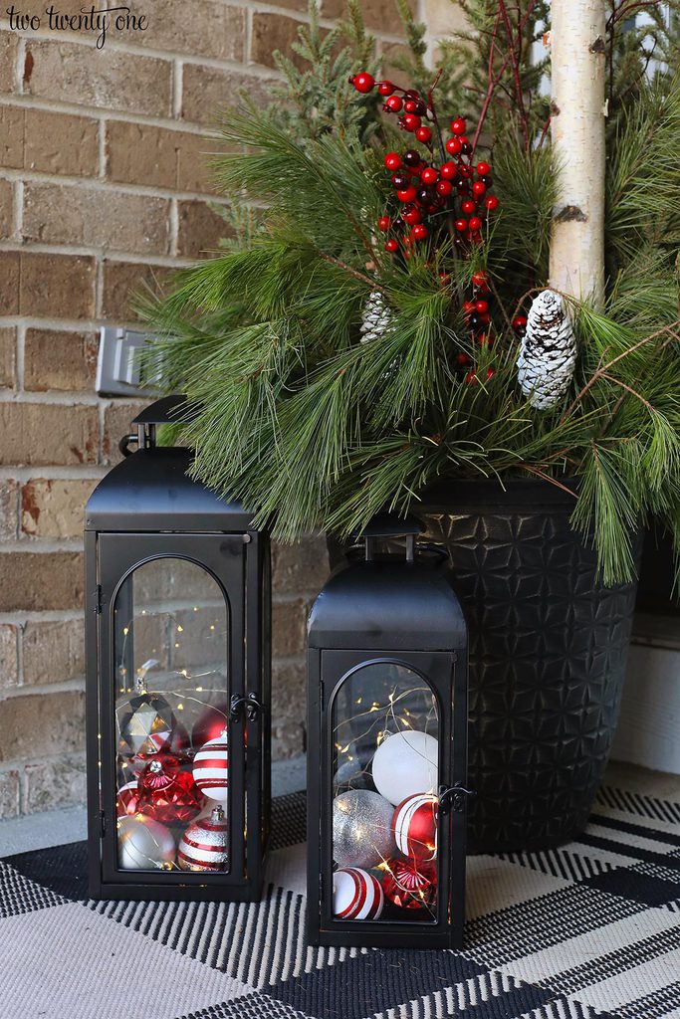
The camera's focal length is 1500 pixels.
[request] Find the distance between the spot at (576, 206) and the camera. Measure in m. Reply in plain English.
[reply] Somewhere near 1.54 m.
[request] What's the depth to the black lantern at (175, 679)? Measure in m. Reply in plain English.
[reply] Approximately 1.41 m.
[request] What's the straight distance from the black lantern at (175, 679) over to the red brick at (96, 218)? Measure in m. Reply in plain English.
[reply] The distance is about 0.57 m.
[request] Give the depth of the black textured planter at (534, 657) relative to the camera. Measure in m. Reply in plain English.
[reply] Maybe 1.49 m.
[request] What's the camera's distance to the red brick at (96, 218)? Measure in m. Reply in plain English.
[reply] The red brick at (96, 218) sits about 1.67 m away.
